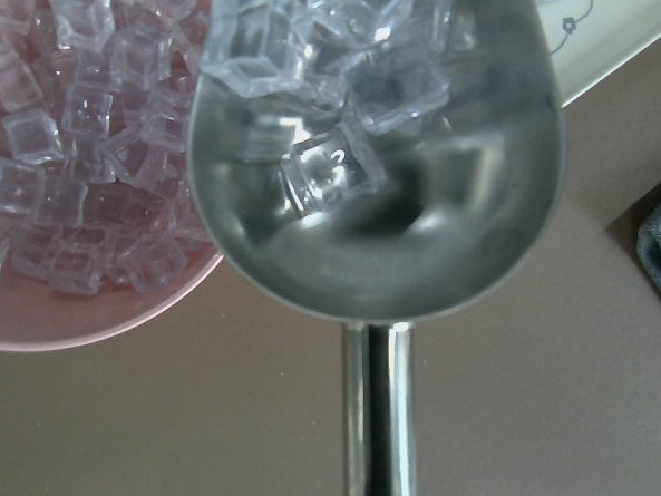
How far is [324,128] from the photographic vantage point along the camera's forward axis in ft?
0.45

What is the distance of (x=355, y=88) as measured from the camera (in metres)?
0.14

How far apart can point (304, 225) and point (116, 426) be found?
0.774ft

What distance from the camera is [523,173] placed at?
137 mm

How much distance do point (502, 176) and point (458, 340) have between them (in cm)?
20.6

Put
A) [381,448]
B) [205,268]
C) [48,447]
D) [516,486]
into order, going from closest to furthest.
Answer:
1. [381,448]
2. [205,268]
3. [48,447]
4. [516,486]

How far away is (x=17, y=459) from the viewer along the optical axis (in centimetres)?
30.0

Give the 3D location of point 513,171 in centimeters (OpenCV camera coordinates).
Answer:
(4.9, -2.1, 13.8)

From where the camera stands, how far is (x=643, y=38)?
33.5 cm

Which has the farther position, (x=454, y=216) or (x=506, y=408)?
(x=506, y=408)

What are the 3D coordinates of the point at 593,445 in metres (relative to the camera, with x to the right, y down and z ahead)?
(0.170, 0.128, 0.333)

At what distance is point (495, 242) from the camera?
13.5 centimetres

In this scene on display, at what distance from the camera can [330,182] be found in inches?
5.33

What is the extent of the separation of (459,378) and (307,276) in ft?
0.74

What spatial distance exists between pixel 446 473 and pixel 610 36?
0.30 m

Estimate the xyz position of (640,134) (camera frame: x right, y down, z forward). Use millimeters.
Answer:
(203, -75, 337)

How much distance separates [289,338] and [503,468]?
16.0 centimetres

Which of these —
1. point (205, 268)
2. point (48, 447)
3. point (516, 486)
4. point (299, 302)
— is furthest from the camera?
point (516, 486)

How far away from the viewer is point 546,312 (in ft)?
1.08

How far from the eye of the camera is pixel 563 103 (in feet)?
1.07

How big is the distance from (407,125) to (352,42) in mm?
26

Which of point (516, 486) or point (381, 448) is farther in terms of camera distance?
point (516, 486)

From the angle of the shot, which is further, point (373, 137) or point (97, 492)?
point (97, 492)
